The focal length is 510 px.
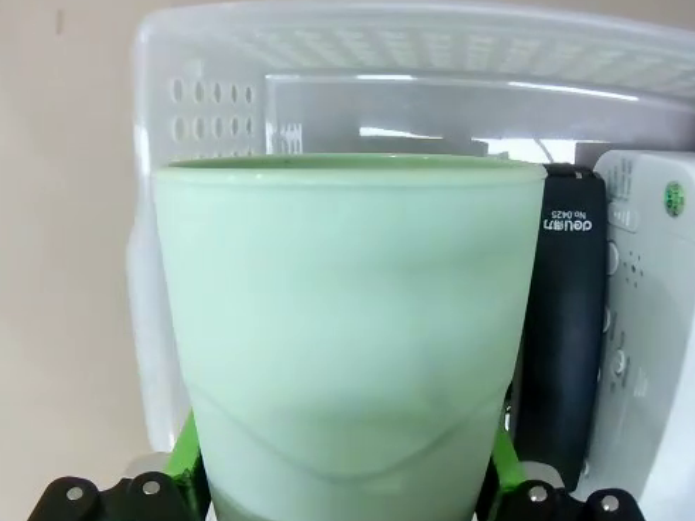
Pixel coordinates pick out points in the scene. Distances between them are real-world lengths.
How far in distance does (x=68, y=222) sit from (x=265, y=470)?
211 millimetres

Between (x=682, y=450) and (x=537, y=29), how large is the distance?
0.131m

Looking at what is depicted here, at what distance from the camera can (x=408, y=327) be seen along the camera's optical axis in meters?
0.074

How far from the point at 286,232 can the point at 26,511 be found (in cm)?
42.6

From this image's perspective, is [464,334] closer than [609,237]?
Yes

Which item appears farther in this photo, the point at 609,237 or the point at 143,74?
the point at 609,237

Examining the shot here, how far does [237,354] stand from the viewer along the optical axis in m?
0.079

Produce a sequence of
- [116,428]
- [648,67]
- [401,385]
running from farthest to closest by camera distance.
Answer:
[116,428] → [648,67] → [401,385]

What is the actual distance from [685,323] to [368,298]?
104 millimetres

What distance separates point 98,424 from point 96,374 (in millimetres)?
37

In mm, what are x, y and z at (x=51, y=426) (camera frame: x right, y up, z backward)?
(-195, -112, -288)

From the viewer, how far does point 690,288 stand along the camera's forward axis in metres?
0.118

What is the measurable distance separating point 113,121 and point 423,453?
8.28 inches

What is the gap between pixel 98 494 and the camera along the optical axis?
0.091m

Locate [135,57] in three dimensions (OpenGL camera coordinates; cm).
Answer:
(-9.8, 9.5, -21.0)

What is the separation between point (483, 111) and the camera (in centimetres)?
18.8

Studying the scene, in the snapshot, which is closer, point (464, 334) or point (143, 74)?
point (464, 334)

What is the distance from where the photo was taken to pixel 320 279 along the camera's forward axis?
7.1cm

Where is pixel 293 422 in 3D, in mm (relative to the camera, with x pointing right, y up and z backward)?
(-9, -26, -80)

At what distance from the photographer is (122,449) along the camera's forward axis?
0.905 ft

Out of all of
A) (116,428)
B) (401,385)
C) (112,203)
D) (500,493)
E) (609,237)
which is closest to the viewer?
(401,385)

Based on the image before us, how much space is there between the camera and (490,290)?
7.8 cm

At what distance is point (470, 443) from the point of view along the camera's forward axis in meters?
0.089
